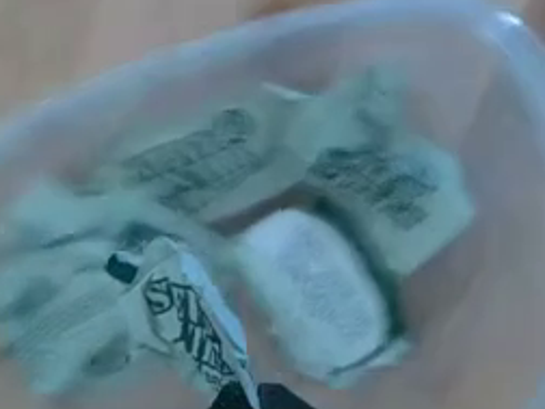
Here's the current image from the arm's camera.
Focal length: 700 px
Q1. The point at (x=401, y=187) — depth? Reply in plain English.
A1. Somewhere near 0.172 meters.

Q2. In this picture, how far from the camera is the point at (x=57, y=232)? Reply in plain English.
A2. Roughly 0.167 meters from the viewpoint.

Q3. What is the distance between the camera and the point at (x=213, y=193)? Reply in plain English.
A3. That's 0.170 meters.

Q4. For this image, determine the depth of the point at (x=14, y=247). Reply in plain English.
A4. Approximately 0.169 meters.

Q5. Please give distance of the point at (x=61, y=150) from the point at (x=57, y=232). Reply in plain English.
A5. It's about 0.023 meters.

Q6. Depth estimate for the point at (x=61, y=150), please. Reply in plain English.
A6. Around 0.177 meters.

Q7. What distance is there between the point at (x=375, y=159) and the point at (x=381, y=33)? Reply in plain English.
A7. It comes to 0.031 meters.

